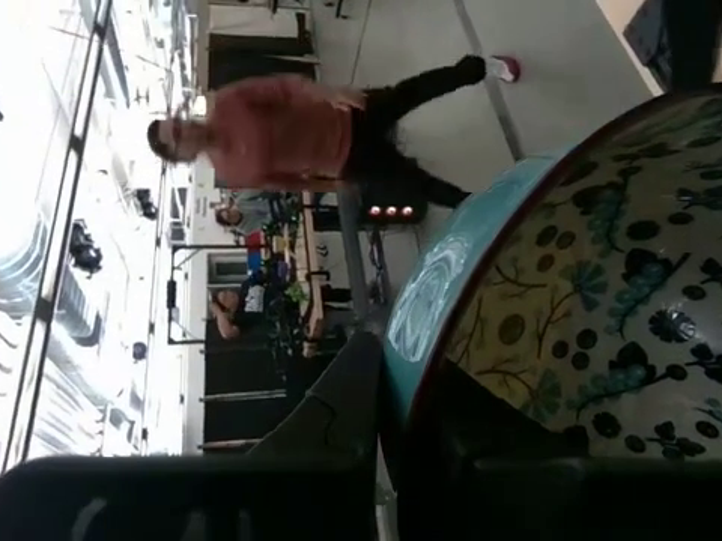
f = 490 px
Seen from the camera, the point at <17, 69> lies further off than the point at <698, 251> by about 270cm.
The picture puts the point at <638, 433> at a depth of 15cm.
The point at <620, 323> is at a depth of 15cm.
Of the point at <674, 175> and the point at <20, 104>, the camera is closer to the point at <674, 175>.
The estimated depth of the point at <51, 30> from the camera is 315cm.
